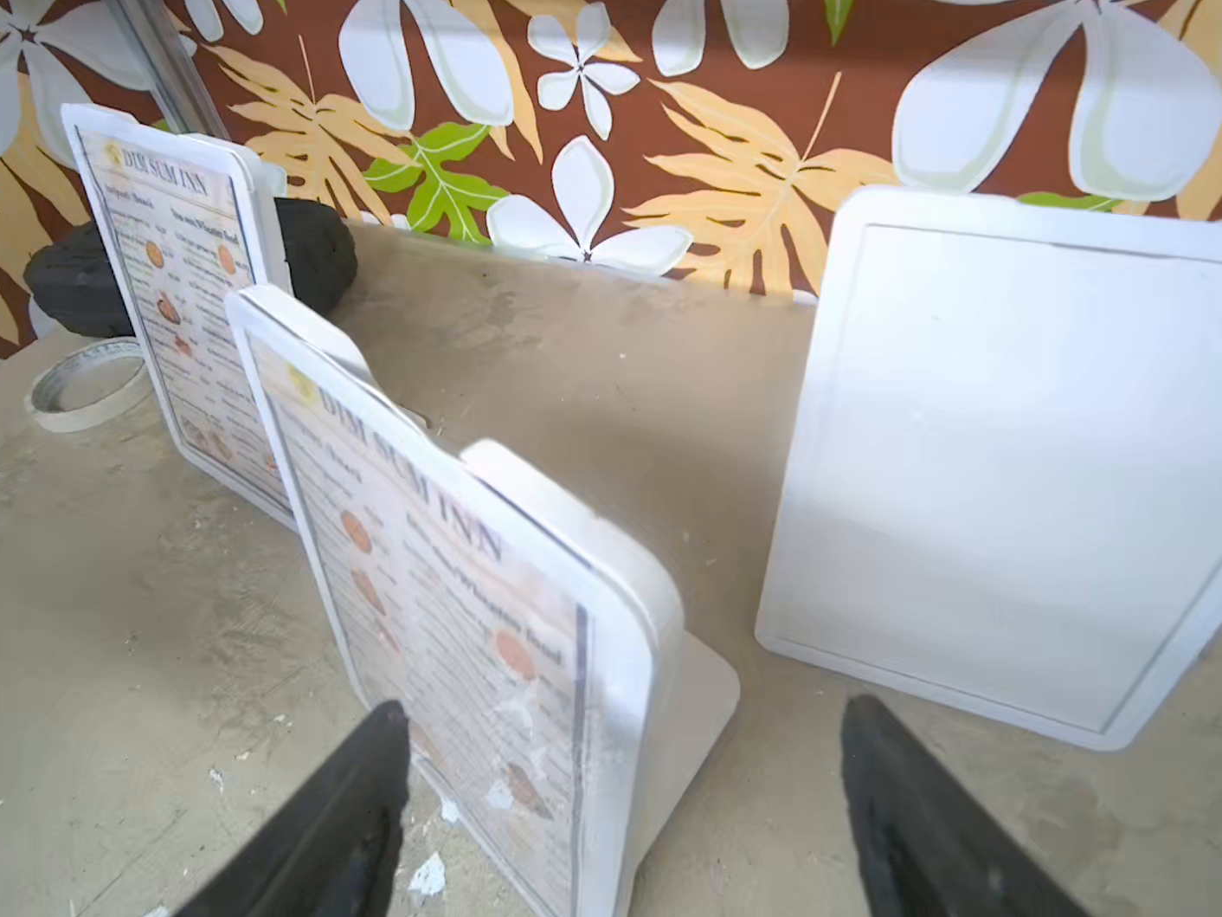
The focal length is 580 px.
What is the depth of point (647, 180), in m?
0.53
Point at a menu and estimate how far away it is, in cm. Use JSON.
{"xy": [168, 200], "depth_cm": 30.0}
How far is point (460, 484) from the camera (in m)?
0.12
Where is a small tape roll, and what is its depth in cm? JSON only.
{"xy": [86, 359], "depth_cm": 50.0}
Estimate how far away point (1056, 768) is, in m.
0.27
